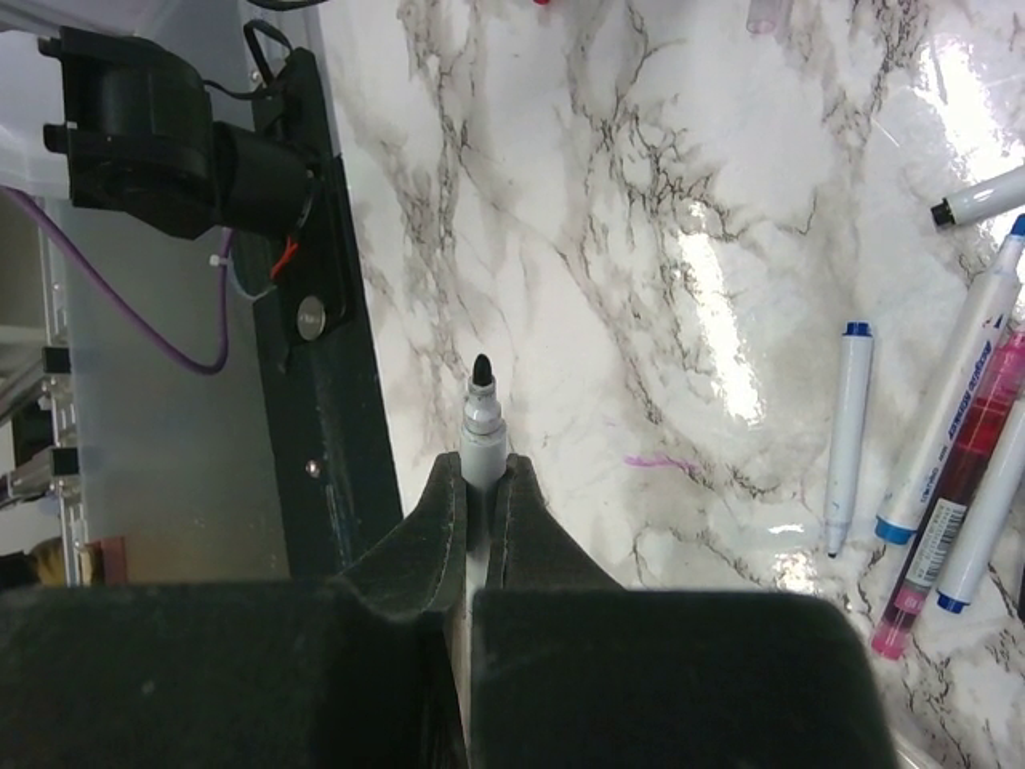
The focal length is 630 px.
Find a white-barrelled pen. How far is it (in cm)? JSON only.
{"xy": [856, 343], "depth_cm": 21.9}
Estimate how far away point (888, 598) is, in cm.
22.0
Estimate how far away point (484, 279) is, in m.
0.34
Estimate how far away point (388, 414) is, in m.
0.38
